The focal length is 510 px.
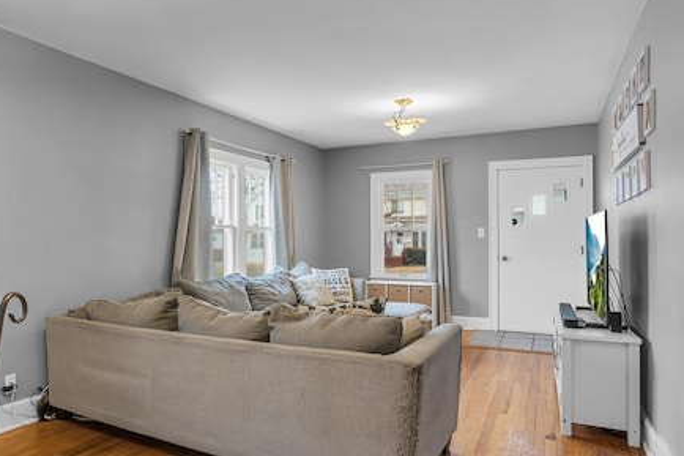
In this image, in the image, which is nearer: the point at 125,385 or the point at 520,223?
the point at 125,385

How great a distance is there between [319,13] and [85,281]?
235 cm

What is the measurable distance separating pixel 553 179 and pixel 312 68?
11.9 feet

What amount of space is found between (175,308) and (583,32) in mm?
3031

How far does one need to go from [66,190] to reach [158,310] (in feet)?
3.86

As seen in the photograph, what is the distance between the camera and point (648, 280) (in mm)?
2931

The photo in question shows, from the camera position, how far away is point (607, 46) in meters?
3.67

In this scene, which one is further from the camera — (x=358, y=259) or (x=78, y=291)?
(x=358, y=259)

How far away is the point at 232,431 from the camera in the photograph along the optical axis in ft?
7.97

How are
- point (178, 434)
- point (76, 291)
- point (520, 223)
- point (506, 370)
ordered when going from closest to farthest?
point (178, 434) < point (76, 291) < point (506, 370) < point (520, 223)

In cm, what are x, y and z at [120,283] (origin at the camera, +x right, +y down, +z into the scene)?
(-167, 42, 367)

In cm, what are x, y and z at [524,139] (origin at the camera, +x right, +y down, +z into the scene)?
(211, -104, 637)

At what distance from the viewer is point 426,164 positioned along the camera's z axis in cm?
677

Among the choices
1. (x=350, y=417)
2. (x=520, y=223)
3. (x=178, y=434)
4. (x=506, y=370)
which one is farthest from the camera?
(x=520, y=223)

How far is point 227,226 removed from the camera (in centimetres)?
520

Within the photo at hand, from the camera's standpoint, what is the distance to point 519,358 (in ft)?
16.5

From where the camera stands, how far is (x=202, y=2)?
8.83ft

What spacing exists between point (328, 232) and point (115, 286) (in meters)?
3.99

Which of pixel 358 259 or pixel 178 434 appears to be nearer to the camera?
pixel 178 434

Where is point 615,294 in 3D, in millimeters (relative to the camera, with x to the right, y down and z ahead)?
(1961, 485, 3983)

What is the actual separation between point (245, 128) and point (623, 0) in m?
3.53

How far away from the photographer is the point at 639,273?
10.5 ft

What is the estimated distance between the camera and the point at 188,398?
8.36ft
